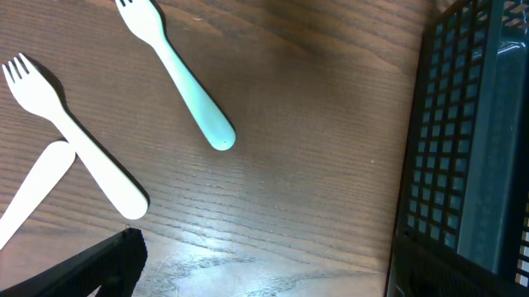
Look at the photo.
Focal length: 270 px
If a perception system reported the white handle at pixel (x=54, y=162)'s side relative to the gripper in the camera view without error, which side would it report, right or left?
Left
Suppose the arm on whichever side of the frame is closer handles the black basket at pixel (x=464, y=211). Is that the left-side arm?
No
